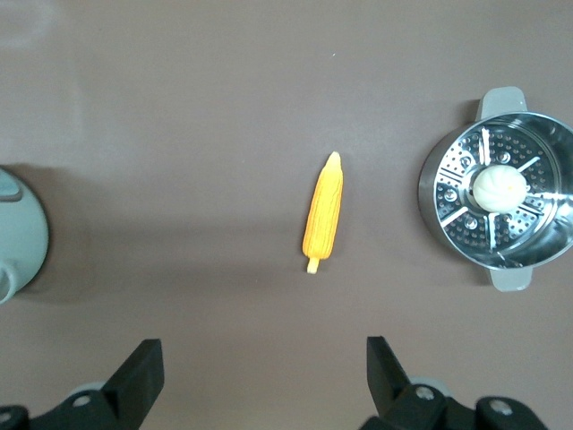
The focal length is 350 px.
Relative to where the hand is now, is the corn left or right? right
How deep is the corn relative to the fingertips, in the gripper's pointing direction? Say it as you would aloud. forty-two centimetres
